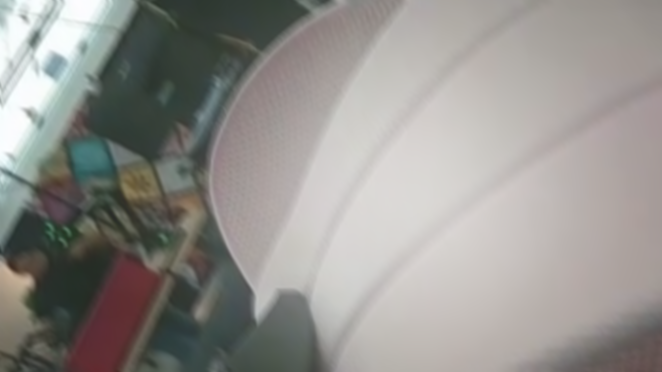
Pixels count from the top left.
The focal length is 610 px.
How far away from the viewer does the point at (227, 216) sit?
about 15.0 centimeters
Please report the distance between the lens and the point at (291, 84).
about 14.5 centimeters
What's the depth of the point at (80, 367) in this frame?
about 241.2 centimeters
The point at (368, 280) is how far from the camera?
about 8.6 centimeters
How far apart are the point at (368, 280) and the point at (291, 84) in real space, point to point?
about 7.1 centimeters
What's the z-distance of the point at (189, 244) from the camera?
about 278.0 centimeters
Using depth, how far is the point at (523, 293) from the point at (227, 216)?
about 9.5 centimeters
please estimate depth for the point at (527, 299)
about 6.6 centimeters
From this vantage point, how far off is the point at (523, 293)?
about 6.6 centimeters
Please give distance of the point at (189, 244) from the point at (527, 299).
about 281.1 centimeters
